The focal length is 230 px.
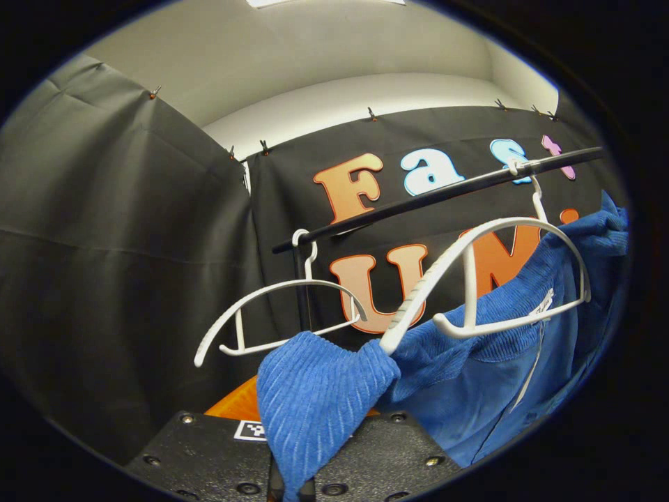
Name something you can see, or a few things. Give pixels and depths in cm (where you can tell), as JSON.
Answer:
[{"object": "black rail", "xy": [442, 195], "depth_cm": 23.8}, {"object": "white hanger", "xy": [497, 279]}, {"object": "blue garment", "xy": [476, 376]}]

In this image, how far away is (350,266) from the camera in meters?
0.710

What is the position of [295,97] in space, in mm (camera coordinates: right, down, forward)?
(-275, -1605, 1577)

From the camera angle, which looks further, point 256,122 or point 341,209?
point 256,122

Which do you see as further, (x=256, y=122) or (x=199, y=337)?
(x=256, y=122)

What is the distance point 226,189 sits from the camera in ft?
2.413

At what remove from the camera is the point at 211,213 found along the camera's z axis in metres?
0.617

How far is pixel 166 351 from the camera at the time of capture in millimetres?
321

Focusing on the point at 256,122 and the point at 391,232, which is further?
the point at 256,122

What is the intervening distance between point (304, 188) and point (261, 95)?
1669 mm

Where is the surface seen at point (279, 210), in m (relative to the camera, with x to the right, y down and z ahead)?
(-0.209, -0.182, 0.834)

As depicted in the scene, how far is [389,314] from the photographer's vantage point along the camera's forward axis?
65.6cm

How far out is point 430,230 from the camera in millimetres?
657

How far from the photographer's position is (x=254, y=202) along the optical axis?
34.93 inches

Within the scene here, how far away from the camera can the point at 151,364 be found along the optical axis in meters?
0.270

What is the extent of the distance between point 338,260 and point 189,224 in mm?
470

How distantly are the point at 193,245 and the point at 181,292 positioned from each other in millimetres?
157

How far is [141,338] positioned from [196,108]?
2.240 m
